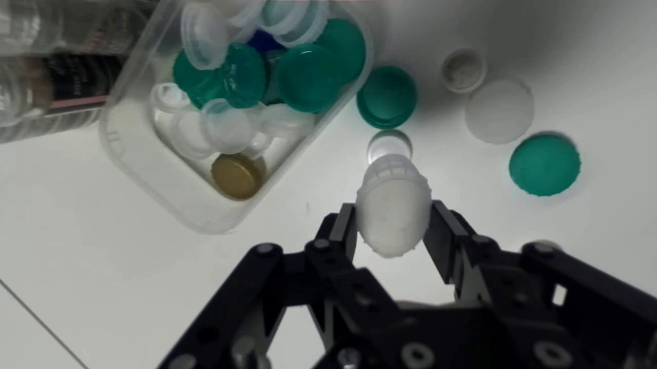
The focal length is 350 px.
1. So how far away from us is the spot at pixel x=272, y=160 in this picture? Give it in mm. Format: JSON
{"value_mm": 275}
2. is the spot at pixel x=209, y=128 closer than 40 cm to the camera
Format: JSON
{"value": true}
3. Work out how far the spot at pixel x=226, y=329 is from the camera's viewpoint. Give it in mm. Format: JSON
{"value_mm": 87}
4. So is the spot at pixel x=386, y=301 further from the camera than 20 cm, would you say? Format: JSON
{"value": false}
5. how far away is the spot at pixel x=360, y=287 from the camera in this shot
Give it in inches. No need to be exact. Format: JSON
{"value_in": 4}
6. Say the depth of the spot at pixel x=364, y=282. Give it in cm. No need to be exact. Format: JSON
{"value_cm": 10}
